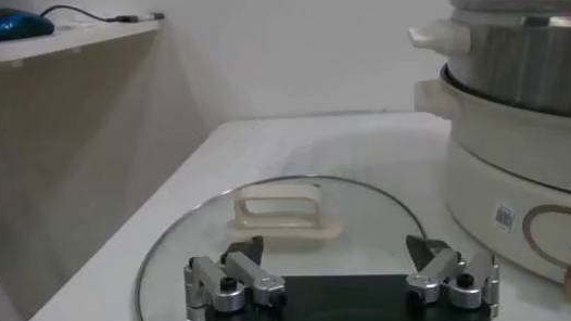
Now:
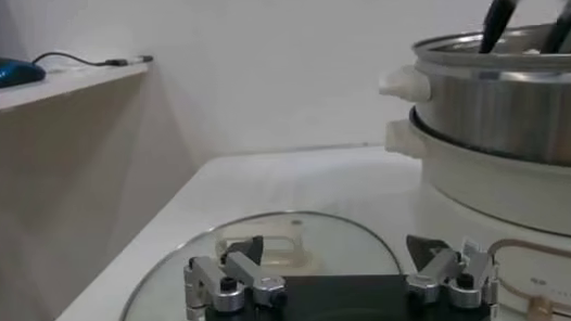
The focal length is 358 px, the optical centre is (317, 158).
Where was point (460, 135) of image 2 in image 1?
[501, 91]
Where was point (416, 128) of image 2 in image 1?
[449, 85]
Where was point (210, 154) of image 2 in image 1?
[223, 117]
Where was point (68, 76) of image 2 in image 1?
[77, 32]
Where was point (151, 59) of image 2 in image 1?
[162, 16]
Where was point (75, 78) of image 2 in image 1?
[84, 33]
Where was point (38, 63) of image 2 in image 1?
[46, 16]
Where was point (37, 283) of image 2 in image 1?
[55, 242]
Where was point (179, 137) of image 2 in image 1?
[192, 99]
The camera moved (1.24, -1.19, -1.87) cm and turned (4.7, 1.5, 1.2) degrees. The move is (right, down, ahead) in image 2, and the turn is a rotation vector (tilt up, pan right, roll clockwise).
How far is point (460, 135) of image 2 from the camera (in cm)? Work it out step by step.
Match in image 1: (501, 91)
Lens distortion: small
Corrected for the turn = (501, 91) rotated by (-4.7, -1.5, -1.2) degrees = (486, 118)
Disparity in x = 486 - 460 = 26 px
Pixels from centre = 486 - 317 = 169 px
Depth = (focal length * move right - pixels from centre * move ahead) / disparity = (358 * 1.24 - 169 * (-1.87)) / 26 = (443.92 - (-316.03)) / 26 = 759.95 / 26 = 29.2 cm
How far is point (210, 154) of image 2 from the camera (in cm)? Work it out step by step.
Match in image 1: (223, 117)
Lens distortion: small
Corrected for the turn = (223, 117) rotated by (-4.7, -1.5, -1.2) degrees = (213, 148)
Disparity in y = 148 - 154 = -6 px, too small to triangulate
Depth by eye ≈ 76.0 cm
